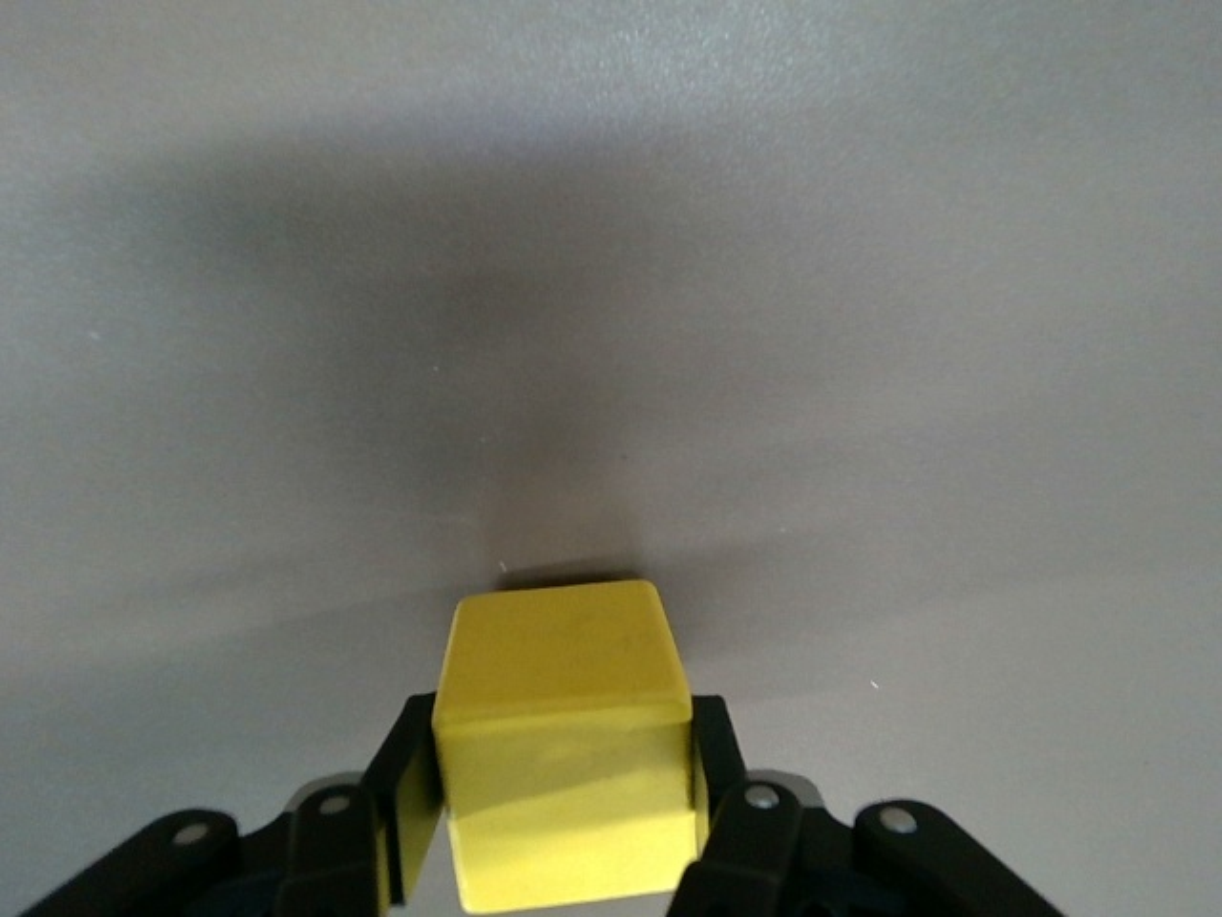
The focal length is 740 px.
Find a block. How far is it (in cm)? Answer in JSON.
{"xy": [562, 715], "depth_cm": 14.3}
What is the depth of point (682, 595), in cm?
19.7
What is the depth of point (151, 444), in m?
0.172
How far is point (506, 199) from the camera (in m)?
0.156
